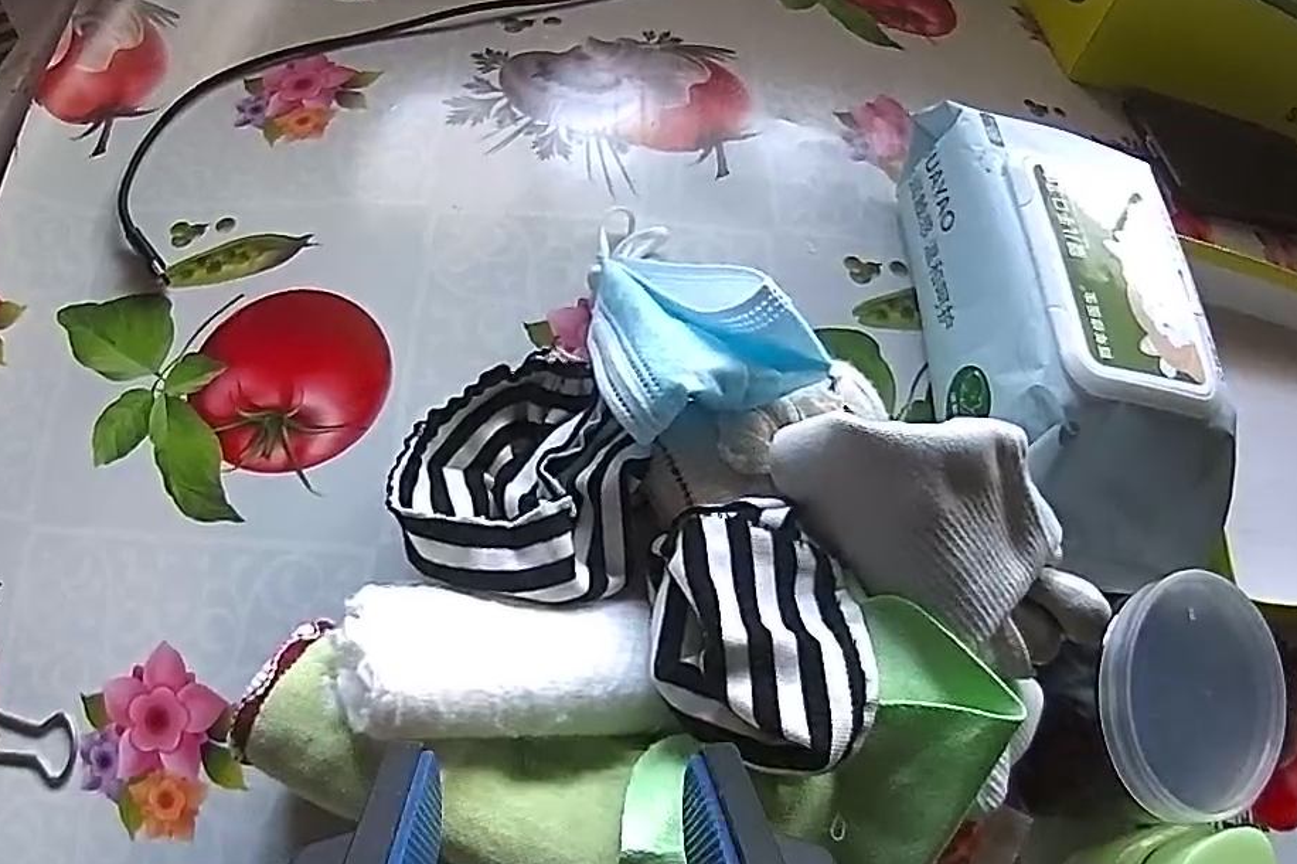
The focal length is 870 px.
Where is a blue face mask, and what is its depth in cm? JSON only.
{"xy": [704, 336], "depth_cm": 21.4}
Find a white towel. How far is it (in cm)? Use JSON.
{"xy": [429, 662], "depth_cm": 18.3}
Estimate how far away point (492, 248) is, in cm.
28.9
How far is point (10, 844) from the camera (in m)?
0.222
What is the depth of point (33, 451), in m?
0.260
